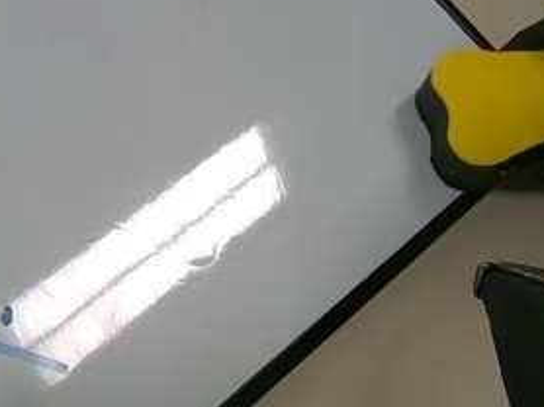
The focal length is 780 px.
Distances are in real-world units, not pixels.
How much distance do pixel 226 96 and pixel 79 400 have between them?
0.313 ft

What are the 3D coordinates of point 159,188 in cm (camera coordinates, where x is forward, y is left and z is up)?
(19.8, 2.9, 0.4)

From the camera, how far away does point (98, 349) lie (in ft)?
0.567

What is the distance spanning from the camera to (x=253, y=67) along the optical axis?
0.748ft

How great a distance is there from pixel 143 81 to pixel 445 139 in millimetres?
88

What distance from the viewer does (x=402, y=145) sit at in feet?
0.783

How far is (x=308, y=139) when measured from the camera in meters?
0.225

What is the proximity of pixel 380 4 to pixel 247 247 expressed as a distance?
105 mm

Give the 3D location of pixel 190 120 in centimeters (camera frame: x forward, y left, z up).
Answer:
(21.1, 2.3, 2.3)

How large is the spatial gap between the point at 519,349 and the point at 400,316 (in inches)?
4.60

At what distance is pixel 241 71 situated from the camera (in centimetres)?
22.6

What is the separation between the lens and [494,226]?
0.245 meters

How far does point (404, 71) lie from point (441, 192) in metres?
0.042

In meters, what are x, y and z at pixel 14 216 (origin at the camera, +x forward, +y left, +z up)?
(0.178, 0.061, -0.003)

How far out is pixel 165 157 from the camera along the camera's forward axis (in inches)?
7.97

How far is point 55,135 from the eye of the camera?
0.192 meters

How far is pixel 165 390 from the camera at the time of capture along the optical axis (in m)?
0.175

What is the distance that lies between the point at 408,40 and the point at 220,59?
69mm
